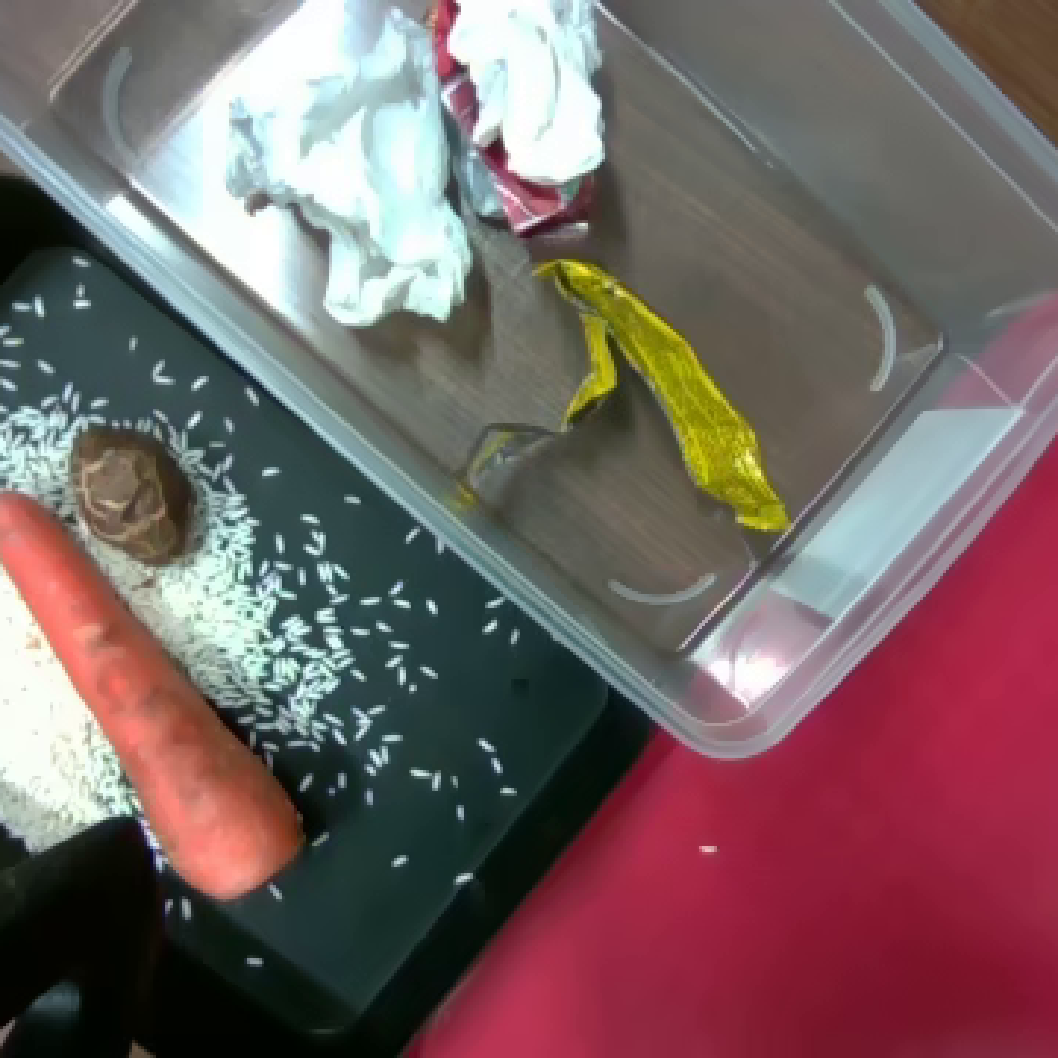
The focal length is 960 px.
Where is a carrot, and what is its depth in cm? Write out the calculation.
Pixel: (218, 806)
Edge pixels: (4, 492), (263, 881)
Span in pixels = sqrt((263 - 4)^2 + (881 - 492)^2) = 467 px
Real span: about 15.0 cm
Distance from the camera = focal length * real span / span in pixels = 960 * 15.0 / 467 = 30.8 cm
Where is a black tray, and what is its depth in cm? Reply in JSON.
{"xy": [374, 936], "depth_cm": 33.4}
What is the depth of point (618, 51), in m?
0.34
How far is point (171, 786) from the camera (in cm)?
29.1
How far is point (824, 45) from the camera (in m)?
0.28
